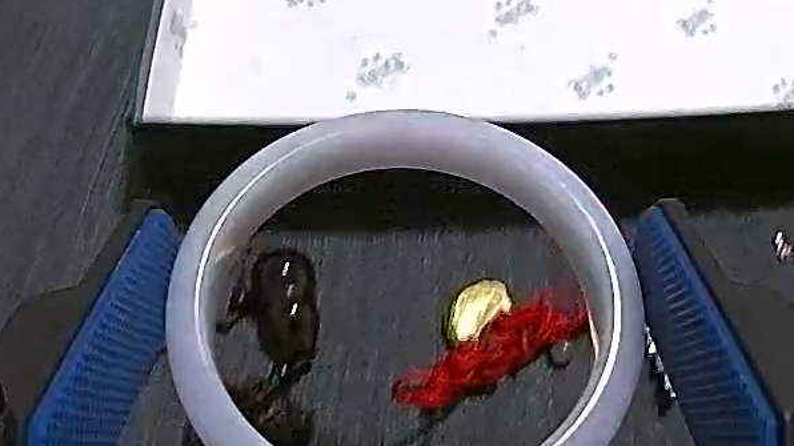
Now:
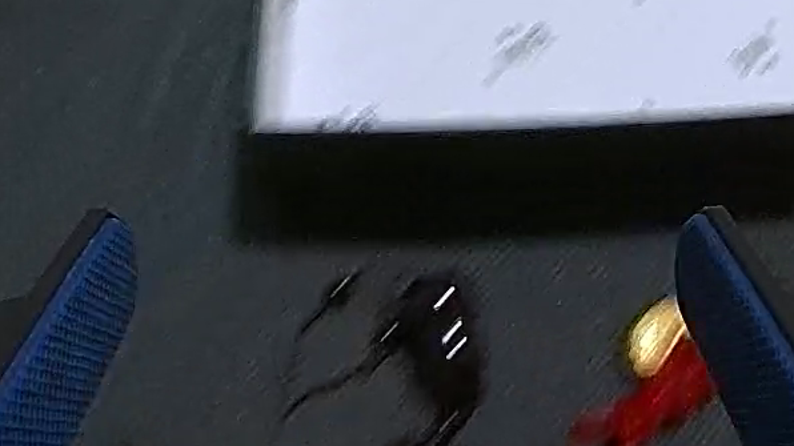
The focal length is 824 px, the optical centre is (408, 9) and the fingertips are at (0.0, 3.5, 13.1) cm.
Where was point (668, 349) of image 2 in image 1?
[481, 324]
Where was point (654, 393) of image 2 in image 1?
[464, 360]
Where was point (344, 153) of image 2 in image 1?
[207, 145]
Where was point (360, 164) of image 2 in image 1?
[221, 155]
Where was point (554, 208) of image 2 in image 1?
[395, 203]
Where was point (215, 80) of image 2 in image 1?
[117, 96]
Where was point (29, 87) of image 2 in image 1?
out of view
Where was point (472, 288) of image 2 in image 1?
[312, 263]
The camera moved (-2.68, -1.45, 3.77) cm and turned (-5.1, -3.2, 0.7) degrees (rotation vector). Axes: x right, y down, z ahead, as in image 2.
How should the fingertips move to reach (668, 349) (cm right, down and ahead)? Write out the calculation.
Match in image 1: (481, 324)
Lens distortion: too large to triangulate
Depth by eye ≈ 16.8 cm
Right of the camera ≈ 5.9 cm
Down from the camera ≈ 7.7 cm
From the fingertips = (right, down, depth) - fingertips = (5.9, 7.7, 16.8) - (0.0, 3.5, 13.1) = (5.9, 4.2, 3.7) cm
Would closing now pinch that exact spot? no
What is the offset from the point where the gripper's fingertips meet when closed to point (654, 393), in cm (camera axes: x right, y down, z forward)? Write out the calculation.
Match in image 1: (464, 360)
Lens distortion: too large to triangulate
Depth by eye ≈ 15.7 cm
Right of the camera ≈ 5.3 cm
Down from the camera ≈ 8.2 cm
From the fingertips = (right, down, depth) - fingertips = (5.3, 8.2, 15.7) - (0.0, 3.5, 13.1) = (5.3, 4.7, 2.6) cm
Would closing now pinch that exact spot? no
